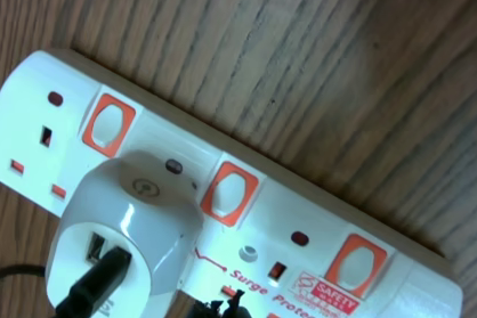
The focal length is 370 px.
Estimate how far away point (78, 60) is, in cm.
15.2
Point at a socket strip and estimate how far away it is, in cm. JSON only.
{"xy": [350, 300], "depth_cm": 14.1}
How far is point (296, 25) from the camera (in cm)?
13.4
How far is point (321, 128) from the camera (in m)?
0.145
